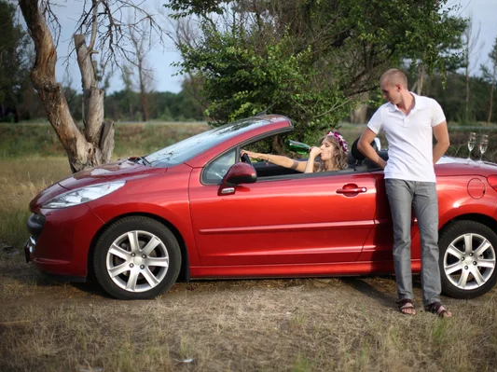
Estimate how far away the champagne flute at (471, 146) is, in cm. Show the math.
Opposite edges: (473, 132), (468, 160)
True span ≈ 30.1 cm
Span in pixels = √((473 - 468)² + (160 - 132)²) = 28 px
Focal length ≈ 650 px
Depth = focal length × true span / span in pixels = 650 × 30.1 / 28 = 698.8 cm
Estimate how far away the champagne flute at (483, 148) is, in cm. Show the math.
Opposite edges: (485, 134), (481, 160)
True span ≈ 29.6 cm
Span in pixels = √((485 - 481)² + (160 - 134)²) = 26 px
Depth = focal length × true span / span in pixels = 650 × 29.6 / 26 = 740.0 cm
